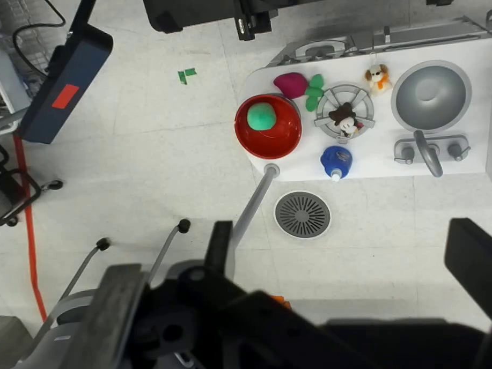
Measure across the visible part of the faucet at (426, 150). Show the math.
Real span ≈ 10.8 cm
Opposite edges: (416, 130), (439, 176)
Apparent span = √((439 - 416)² + (176 - 130)²) = 51 px
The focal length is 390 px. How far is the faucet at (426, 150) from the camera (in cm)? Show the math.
Distance = focal length · real span / apparent span = 390 · 10.8 / 51 = 82.6 cm
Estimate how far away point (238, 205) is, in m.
1.71
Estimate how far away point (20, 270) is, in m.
2.29
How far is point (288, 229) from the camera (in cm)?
172.5
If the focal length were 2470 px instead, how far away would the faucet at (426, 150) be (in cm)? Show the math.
Distance = focal length · real span / apparent span = 2470 · 10.8 / 51 = 523.1 cm
